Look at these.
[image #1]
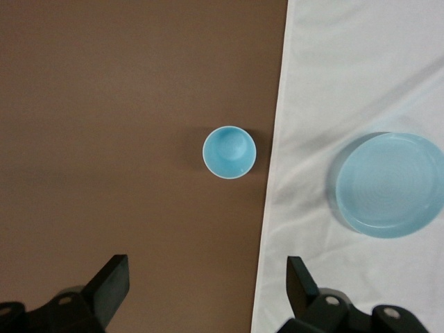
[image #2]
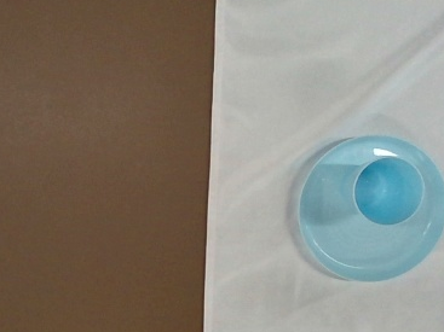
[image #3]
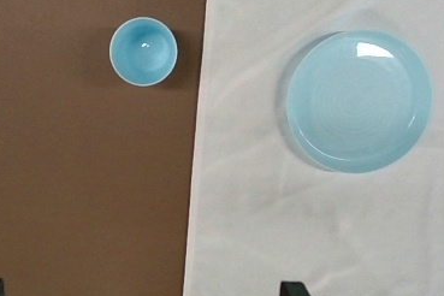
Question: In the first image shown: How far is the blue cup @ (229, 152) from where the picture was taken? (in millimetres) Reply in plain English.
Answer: The camera depth at the blue cup @ (229, 152) is 455 mm.

